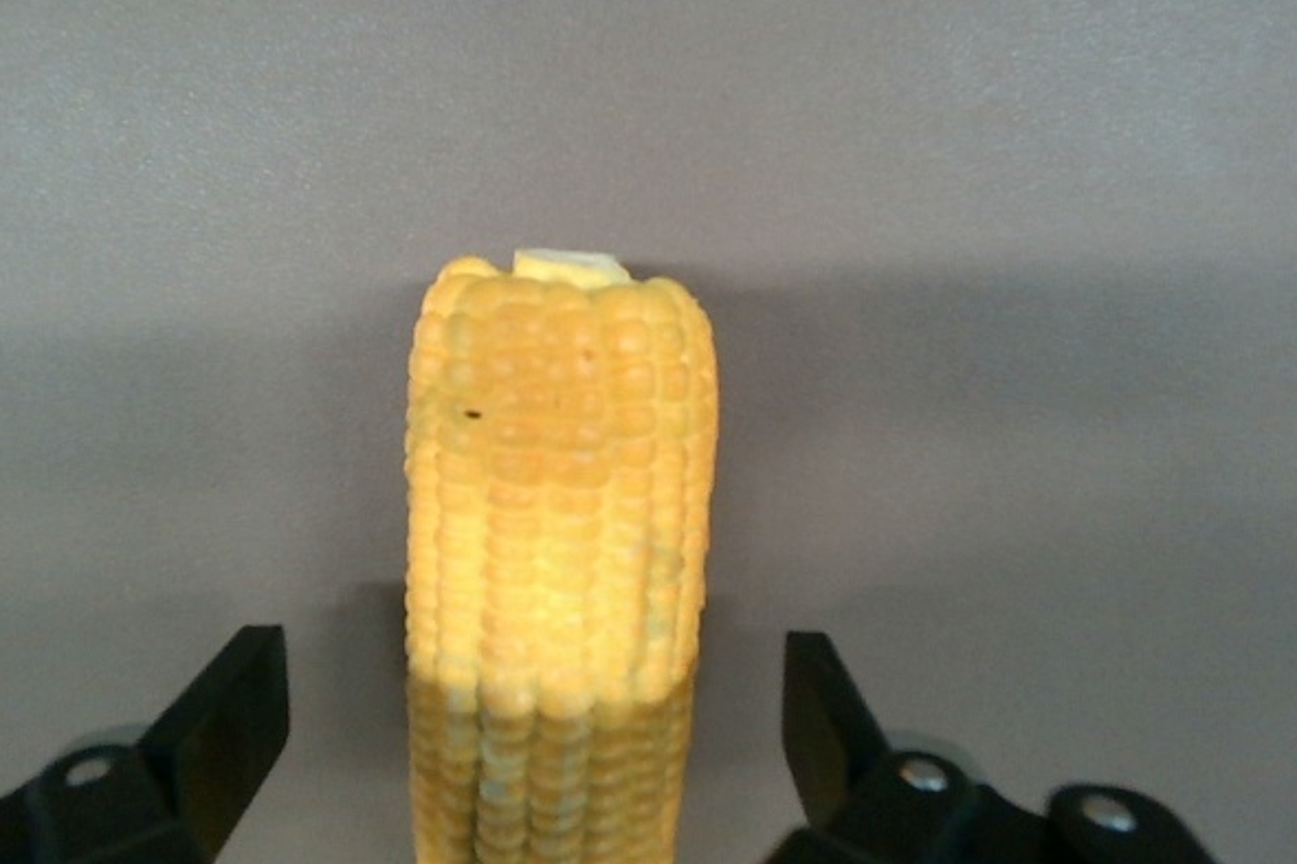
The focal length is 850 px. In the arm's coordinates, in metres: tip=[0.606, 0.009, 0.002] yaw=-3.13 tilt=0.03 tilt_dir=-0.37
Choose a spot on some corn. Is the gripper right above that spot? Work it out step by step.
Corn: pixel (561, 377)
Going straight down, the gripper lands at: (543, 651)
Gap right in the image: about 0.008 m
Gap up in the image: about 0.059 m
Image right, in the arm's axes = (cos(yaw), sin(yaw)) = (cos(-3.13), sin(-3.13)) = (-1.000, -0.012)
Image up, in the arm's axes = (-sin(yaw), cos(yaw)) = (0.012, -1.000)
Move = gap right * image right + gap up * image up = 0.008 * (-1.000, -0.012) + 0.059 * (0.012, -1.000) = (-0.007, -0.059) m
Goal = tip + move = (0.606, 0.009) + (-0.007, -0.059) = (0.599, -0.050) m
Distance to move = sqrt((-0.007)^2 + (-0.059)^2) = 0.059 m
Lined up (within 0.02 m)? 0.059 >= 0.02, so no
